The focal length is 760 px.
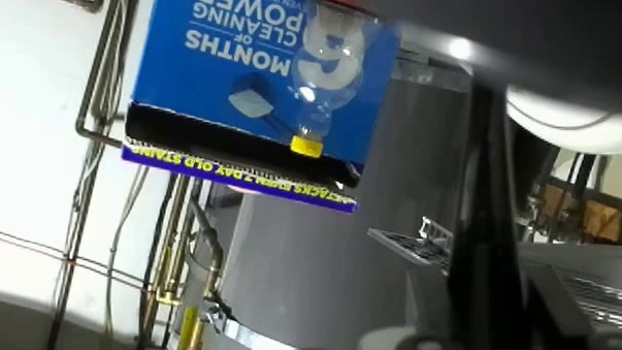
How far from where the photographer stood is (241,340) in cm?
140.9

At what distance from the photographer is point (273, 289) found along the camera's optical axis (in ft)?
4.569

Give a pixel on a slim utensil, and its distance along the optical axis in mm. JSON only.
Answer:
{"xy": [488, 225], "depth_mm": 159}

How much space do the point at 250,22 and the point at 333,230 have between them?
21.29 inches

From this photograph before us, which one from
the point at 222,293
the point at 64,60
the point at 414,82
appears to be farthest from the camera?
the point at 64,60

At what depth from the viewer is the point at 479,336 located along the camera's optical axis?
0.512 feet

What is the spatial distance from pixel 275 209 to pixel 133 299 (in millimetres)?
1225

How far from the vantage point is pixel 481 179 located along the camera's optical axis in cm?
16.0

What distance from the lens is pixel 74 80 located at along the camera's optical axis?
7.960 ft

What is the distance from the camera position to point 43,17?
2406mm

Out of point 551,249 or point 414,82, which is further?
point 414,82

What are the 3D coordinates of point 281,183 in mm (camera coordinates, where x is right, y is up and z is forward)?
(-36, -11, 931)

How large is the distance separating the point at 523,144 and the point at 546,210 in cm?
21.2

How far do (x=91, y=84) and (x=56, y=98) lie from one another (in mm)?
122

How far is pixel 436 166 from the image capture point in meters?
1.409

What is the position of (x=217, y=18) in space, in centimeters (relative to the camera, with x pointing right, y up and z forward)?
(-10.9, 18.3, 90.5)

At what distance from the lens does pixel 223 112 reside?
3.000ft

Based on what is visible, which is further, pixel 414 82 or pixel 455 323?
pixel 414 82
